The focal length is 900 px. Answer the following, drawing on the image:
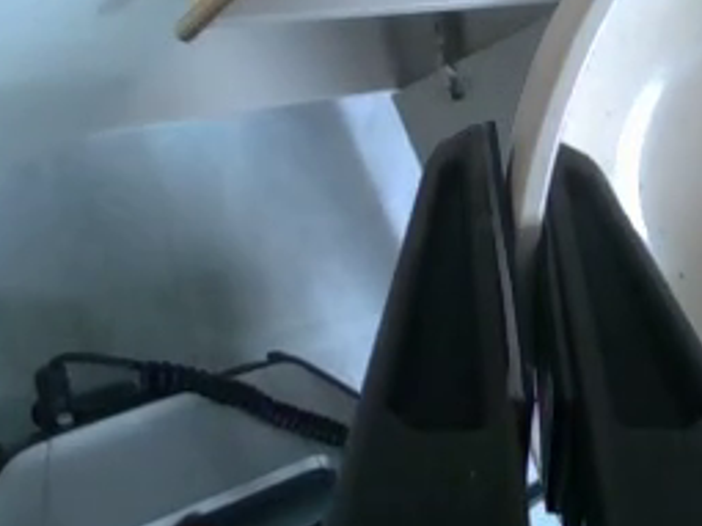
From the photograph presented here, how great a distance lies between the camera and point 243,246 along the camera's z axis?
3.439ft

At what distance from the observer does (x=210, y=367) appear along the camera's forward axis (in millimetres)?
1024

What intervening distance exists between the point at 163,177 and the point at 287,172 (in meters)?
0.152

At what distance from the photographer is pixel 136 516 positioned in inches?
28.31

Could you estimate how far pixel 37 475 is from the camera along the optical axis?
678 mm

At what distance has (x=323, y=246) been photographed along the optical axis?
43.52 inches

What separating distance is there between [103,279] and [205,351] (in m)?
0.138

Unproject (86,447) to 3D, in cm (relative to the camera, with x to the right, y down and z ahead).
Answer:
(-19.8, 13.9, 71.6)

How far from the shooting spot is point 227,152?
1.035 m

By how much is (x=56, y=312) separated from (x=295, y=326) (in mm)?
274

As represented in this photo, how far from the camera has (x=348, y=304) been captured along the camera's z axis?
1126mm

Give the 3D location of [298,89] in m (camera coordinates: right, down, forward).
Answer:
(-0.047, -0.163, 0.843)

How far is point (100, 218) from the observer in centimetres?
96.0

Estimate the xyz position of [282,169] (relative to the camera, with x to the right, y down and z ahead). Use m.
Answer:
(-0.078, -0.112, 1.074)

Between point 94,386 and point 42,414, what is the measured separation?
0.151 meters

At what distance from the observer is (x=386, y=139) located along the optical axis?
3.778 feet
